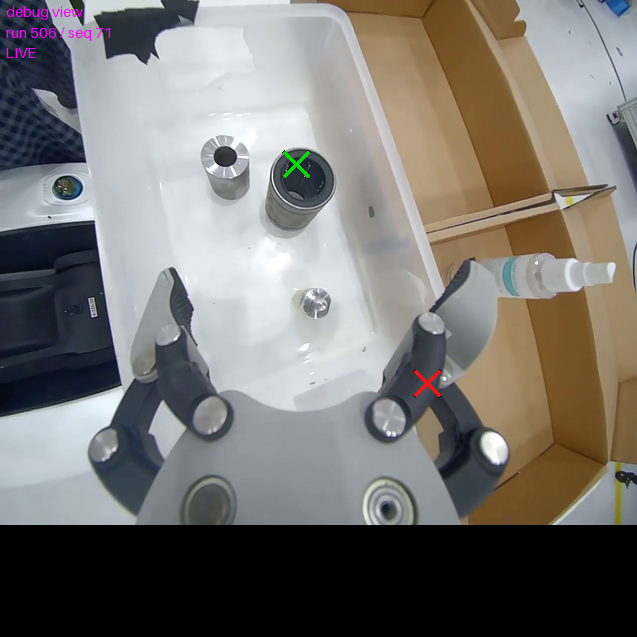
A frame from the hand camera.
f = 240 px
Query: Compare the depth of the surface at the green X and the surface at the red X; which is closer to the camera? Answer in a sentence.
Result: Measured from the camera, the closer of the surface at the green X and the surface at the red X is the surface at the red X.
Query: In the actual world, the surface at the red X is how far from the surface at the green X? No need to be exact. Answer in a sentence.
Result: The straight-line distance between the surface at the red X and the surface at the green X is 176 mm.
